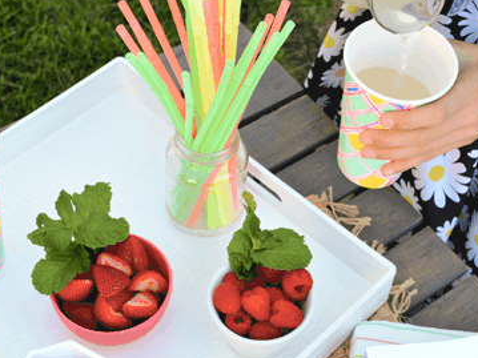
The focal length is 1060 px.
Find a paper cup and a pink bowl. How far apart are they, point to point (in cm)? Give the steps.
Paper cup: at (376, 104), depth ≈ 74.8 cm
Pink bowl: at (132, 330), depth ≈ 71.3 cm
Difference across the image ≈ 22.6 cm
Depth difference = 74.8 - 71.3 = 3.5 cm
Total distance = sqrt(difference across the image^2 + depth difference^2) = sqrt(22.6^2 + 3.5^2) = 22.9 cm
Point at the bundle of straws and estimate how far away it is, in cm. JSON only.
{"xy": [205, 75], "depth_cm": 72.2}
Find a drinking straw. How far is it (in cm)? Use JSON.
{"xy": [152, 56], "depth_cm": 72.9}
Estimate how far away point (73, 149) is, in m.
0.85
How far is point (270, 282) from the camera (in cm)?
73.4
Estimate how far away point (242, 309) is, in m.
0.72
